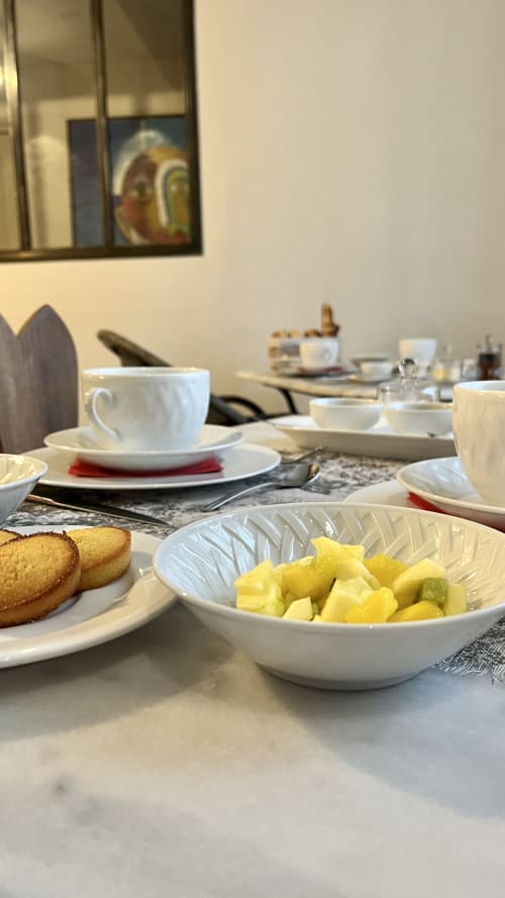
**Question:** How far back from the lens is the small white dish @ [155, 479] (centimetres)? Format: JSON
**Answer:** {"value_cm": 95.0}

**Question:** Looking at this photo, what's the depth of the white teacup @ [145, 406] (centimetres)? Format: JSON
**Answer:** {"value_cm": 95.9}

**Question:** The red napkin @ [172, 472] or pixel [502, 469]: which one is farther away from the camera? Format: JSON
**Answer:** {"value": "red napkin @ [172, 472]"}

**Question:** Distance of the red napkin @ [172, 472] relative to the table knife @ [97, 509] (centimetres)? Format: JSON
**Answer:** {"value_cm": 12.1}

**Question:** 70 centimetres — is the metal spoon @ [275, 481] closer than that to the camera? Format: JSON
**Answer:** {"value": false}

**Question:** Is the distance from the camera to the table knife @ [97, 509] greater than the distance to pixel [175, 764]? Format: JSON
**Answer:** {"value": true}

